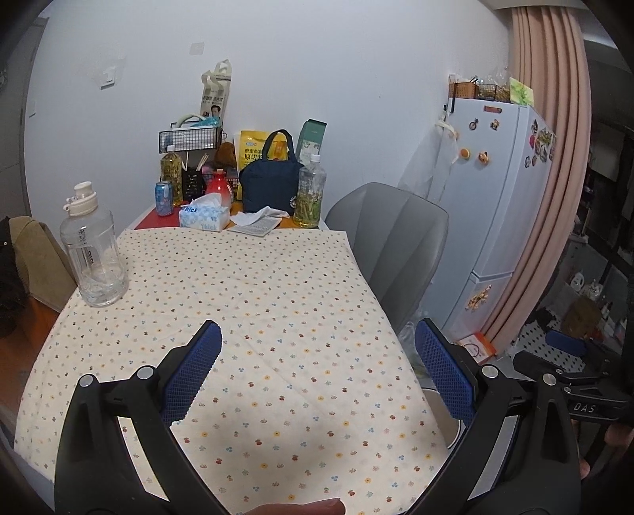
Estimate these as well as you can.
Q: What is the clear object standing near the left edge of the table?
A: It's a large clear jug with a lid.
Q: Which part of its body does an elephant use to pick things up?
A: An elephant picks things up with its trunk.
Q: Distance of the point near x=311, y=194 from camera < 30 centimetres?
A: No
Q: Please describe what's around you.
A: I'm facing a table covered with a cream cloth that has a small colourful pattern, with bottles, bags and other household items gathered at its far end against a white wall. A grey chair stands on the right side of the table, and behind it are a refrigerator and a pinkish curtain. My two gripper fingers with blue pads are in the foreground.
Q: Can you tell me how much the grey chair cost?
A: No, I can't tell what the chair cost just by looking at it.
